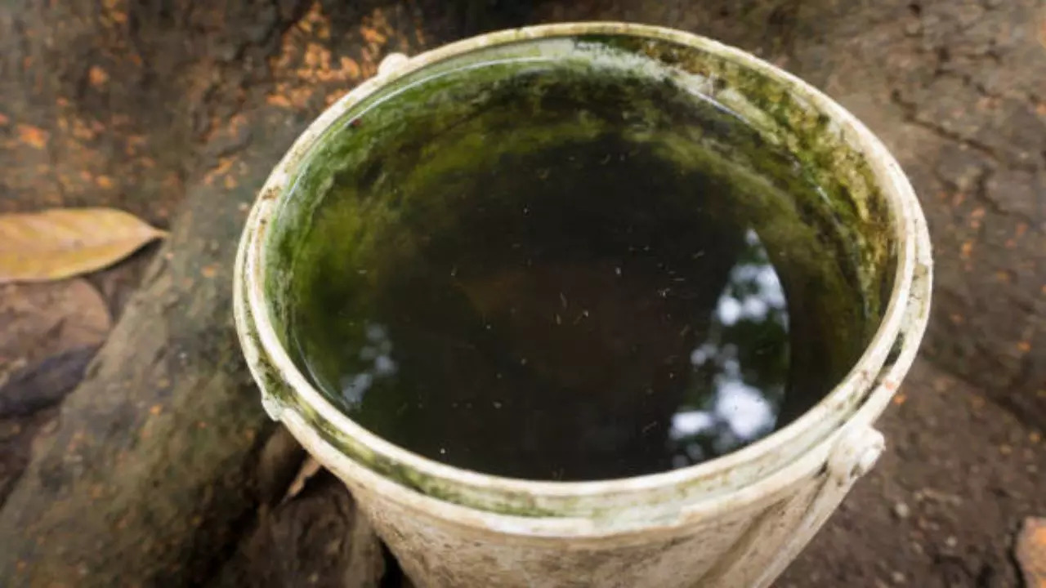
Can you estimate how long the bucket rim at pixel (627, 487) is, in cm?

29.5 centimeters

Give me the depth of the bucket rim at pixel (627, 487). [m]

0.456 meters

